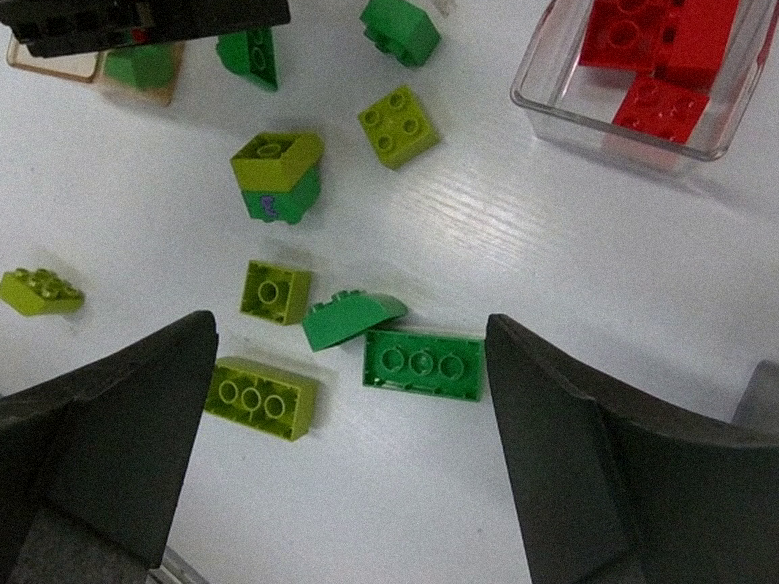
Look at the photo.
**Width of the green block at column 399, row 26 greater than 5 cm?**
nope

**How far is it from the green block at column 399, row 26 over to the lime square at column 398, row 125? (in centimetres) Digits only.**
4.8

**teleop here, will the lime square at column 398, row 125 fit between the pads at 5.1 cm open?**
yep

